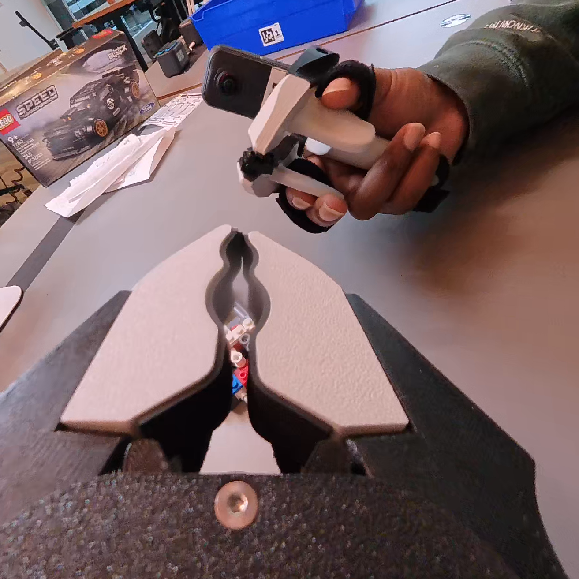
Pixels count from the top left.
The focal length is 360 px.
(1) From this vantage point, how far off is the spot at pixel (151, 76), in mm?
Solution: About 807 mm
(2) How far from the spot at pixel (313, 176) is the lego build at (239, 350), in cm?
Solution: About 12.2 cm
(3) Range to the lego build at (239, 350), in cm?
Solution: About 23.9 cm
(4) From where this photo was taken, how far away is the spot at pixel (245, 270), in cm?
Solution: About 10.6 cm
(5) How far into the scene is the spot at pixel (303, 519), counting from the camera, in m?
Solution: About 0.051 m
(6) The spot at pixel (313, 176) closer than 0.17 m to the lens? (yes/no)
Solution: No
